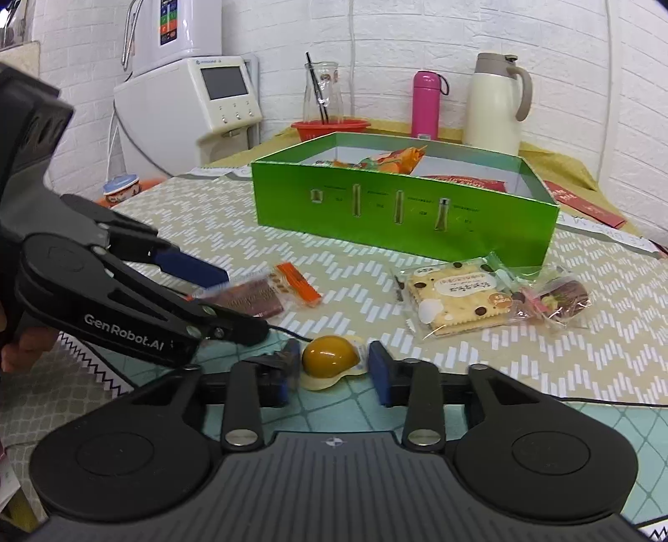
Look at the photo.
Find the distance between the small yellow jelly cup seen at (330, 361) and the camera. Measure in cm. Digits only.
13.9
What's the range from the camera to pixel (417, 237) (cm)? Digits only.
25.1
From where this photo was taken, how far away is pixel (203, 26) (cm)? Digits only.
57.6
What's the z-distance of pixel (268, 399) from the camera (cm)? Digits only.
9.0
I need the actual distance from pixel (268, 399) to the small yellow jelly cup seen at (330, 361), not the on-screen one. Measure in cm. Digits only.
5.3
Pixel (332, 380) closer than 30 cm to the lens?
yes
